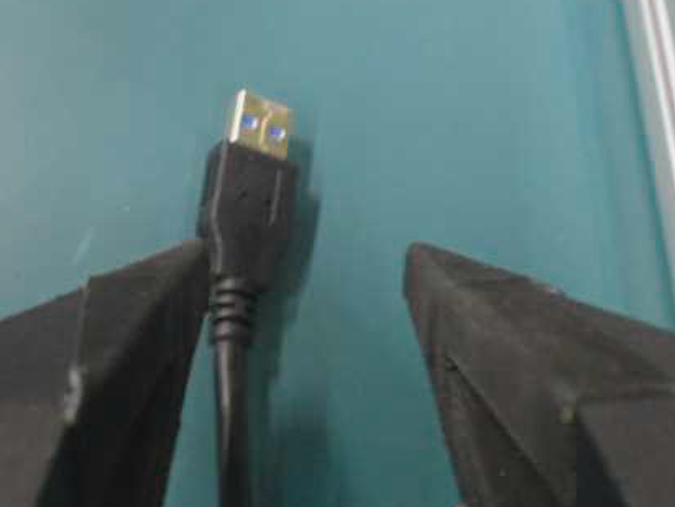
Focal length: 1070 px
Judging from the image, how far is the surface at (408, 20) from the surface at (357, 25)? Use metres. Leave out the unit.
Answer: 0.01
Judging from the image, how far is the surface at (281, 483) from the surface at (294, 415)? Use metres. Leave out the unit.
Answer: 0.01
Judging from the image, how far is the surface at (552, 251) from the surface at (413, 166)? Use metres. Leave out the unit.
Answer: 0.03
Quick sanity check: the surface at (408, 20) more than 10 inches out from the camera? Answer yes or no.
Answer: No
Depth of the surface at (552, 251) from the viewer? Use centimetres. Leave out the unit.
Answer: 19
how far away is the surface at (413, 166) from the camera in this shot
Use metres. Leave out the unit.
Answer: 0.19
